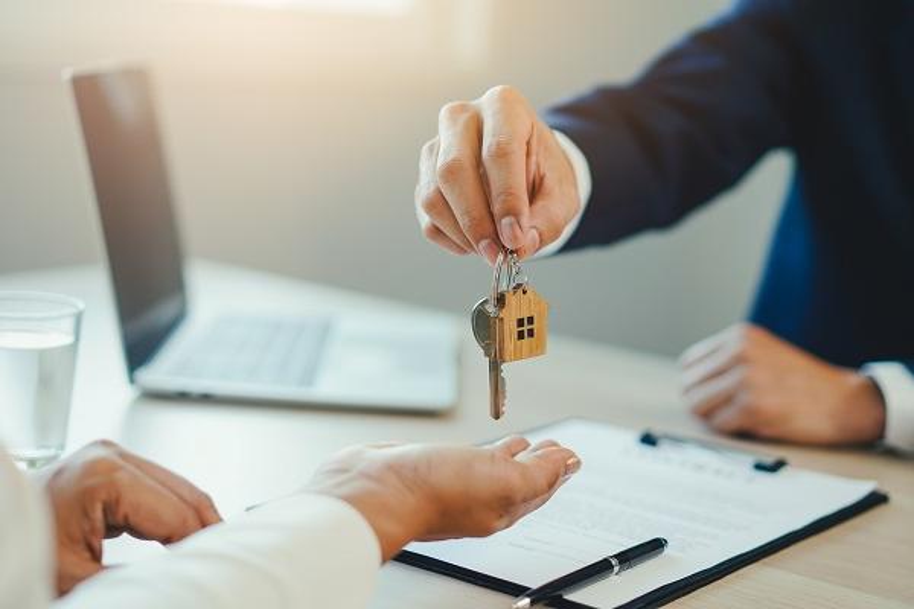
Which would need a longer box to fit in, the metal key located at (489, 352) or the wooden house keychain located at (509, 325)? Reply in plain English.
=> Going with the wooden house keychain.
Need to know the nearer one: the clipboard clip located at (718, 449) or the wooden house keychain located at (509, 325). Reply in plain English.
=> The wooden house keychain is the nearer one.
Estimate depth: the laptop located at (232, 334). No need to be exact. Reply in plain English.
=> I'd estimate 1526 millimetres.
